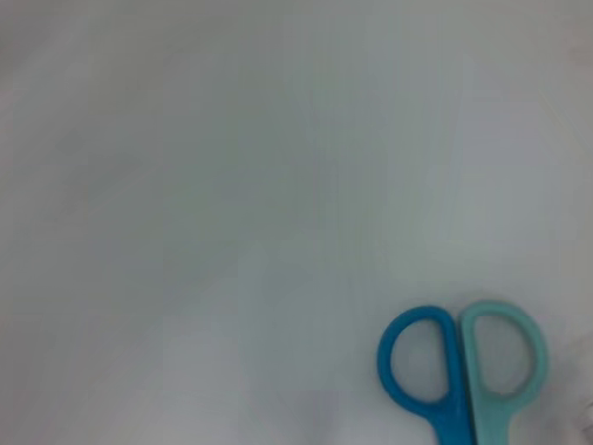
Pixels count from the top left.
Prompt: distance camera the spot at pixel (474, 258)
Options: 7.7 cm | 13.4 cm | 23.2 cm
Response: 23.2 cm

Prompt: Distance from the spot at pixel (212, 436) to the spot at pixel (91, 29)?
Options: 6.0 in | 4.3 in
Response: 6.0 in

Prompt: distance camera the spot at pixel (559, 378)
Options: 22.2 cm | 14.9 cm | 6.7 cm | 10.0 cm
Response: 22.2 cm

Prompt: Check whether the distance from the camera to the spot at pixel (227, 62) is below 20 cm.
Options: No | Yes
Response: No

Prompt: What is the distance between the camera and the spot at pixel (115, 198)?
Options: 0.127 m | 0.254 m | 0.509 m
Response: 0.254 m

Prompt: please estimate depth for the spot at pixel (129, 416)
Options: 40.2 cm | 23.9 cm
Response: 23.9 cm

